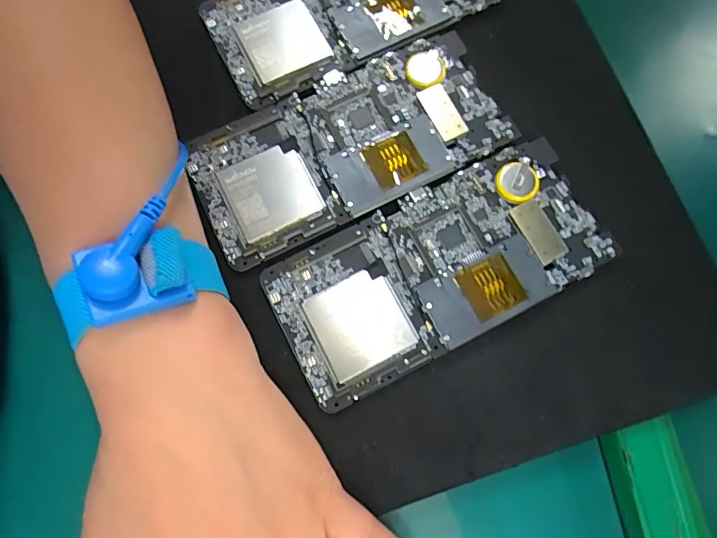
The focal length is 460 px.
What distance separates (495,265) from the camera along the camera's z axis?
0.686 ft

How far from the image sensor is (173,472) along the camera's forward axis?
0.154 meters

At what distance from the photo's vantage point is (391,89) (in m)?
0.232

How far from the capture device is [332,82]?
0.234 meters

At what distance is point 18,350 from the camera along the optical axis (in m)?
0.204

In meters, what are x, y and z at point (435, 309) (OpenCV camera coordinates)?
(0.035, 0.018, 0.205)

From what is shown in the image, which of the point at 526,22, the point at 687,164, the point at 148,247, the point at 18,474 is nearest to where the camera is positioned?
the point at 148,247

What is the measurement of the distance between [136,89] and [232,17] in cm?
9.6

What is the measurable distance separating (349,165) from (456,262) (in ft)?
0.226

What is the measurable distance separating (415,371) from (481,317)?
0.125 ft

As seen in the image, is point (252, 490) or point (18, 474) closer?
point (252, 490)

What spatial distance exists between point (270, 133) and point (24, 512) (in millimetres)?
199

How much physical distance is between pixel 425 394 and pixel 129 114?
0.166 m

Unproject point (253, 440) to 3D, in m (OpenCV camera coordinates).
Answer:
(-0.038, 0.062, 0.165)

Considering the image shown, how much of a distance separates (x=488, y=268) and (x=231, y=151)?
137mm

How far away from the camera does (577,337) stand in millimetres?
213

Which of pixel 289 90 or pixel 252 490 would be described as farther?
pixel 289 90

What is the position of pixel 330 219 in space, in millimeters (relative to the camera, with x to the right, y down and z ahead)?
(-13, -24, 217)

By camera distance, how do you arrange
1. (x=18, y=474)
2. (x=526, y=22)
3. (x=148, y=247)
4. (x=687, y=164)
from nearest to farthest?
(x=148, y=247), (x=18, y=474), (x=526, y=22), (x=687, y=164)

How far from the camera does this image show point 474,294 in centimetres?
20.7

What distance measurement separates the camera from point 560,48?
0.246 m

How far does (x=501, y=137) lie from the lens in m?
0.226
